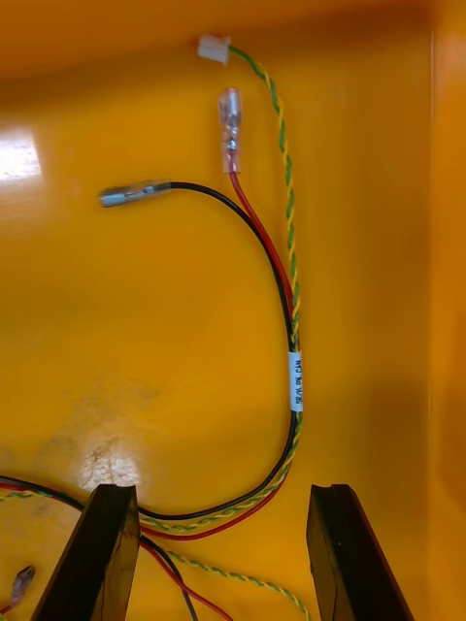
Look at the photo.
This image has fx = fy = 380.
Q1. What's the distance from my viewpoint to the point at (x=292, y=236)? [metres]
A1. About 0.124 metres

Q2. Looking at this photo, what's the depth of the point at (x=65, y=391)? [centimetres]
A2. About 14.3 centimetres

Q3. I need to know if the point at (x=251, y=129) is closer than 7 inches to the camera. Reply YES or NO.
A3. YES

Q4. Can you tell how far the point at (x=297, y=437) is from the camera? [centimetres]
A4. About 14.6 centimetres

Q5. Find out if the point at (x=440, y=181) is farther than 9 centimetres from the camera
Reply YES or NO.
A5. YES

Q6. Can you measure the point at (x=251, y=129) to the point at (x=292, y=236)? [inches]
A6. About 1.4 inches

